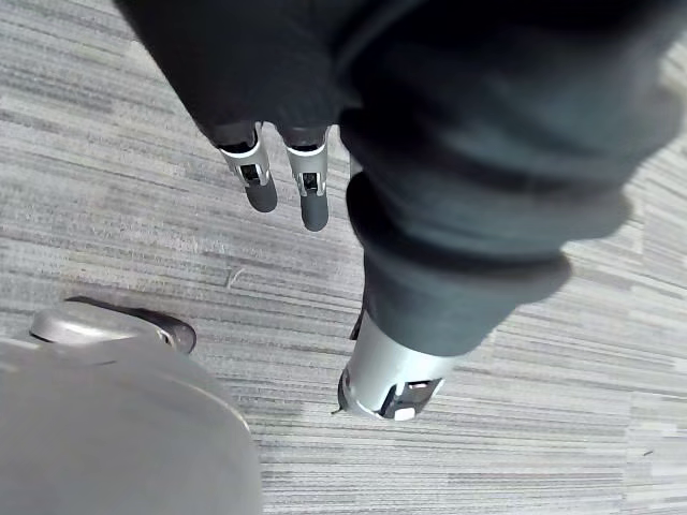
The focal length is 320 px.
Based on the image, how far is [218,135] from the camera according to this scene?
11.5 centimetres

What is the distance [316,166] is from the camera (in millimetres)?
156

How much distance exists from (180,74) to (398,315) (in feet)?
0.253

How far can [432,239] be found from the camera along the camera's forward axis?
7.0 cm

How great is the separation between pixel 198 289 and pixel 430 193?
512mm

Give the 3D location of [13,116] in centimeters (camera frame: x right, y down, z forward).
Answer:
(-45.9, -20.8, 43.0)

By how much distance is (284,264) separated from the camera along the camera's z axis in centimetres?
53.9

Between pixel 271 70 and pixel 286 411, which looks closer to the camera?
pixel 271 70

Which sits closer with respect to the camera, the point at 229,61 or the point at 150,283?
the point at 229,61

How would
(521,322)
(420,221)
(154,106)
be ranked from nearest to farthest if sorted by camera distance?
(420,221) → (154,106) → (521,322)

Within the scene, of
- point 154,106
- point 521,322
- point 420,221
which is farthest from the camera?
point 521,322

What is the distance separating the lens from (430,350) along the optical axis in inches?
3.87

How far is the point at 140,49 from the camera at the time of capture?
0.470 meters

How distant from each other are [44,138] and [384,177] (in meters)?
0.594

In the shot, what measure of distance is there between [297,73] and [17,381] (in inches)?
8.45

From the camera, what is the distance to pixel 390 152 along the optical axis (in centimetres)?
6.2

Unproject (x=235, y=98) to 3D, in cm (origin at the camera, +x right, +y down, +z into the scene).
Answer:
(-2.9, -4.2, 7.9)

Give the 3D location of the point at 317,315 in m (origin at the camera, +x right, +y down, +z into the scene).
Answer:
(-0.062, 0.079, 0.558)

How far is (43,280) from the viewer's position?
44.5 cm

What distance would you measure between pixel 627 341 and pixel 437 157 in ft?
3.245

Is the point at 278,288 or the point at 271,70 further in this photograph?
the point at 278,288

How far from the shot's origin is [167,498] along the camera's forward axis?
147mm

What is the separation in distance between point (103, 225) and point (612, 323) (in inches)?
40.57
